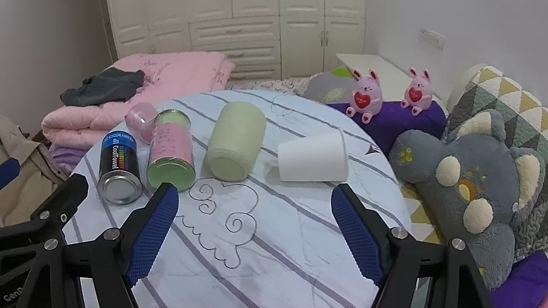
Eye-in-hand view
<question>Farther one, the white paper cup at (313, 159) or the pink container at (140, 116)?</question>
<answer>the pink container</answer>
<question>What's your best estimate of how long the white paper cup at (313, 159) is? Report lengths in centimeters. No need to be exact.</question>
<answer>9 cm</answer>
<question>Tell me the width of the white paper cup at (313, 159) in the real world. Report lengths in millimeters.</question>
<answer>57 mm</answer>
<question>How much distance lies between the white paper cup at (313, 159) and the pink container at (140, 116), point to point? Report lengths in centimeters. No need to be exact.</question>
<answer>30 cm</answer>
